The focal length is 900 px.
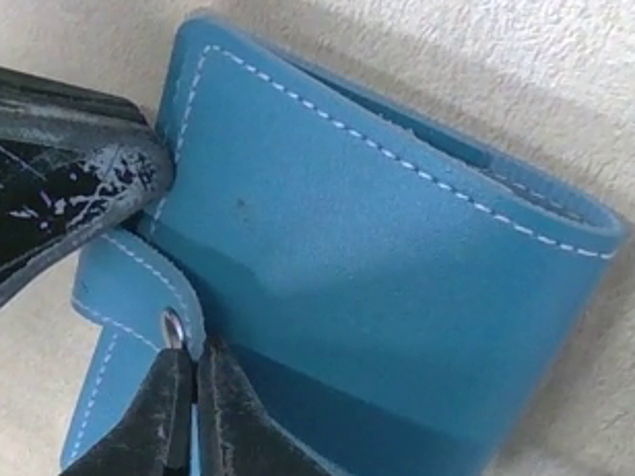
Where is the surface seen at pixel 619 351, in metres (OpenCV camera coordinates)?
(0.044, 0.017, 0.138)

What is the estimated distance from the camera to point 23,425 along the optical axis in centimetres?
21.7

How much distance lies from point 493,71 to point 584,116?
0.047 feet

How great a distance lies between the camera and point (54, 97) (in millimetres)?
142

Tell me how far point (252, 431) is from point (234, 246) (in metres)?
0.050

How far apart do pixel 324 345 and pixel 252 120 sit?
0.122ft

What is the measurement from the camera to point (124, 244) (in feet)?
0.506

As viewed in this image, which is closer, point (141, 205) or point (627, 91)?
point (627, 91)

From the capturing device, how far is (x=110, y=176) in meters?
0.143

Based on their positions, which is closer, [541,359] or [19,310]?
[541,359]

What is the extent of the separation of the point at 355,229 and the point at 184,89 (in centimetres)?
3.7

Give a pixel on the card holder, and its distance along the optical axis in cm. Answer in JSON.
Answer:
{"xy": [386, 250], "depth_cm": 13.4}

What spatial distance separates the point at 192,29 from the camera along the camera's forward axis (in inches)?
5.63

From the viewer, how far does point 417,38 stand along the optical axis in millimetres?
139

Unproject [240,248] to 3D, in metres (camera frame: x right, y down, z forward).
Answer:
(-0.013, 0.002, 0.148)

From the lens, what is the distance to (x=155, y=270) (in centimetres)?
15.2

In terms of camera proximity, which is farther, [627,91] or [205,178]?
[205,178]

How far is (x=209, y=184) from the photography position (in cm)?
14.8
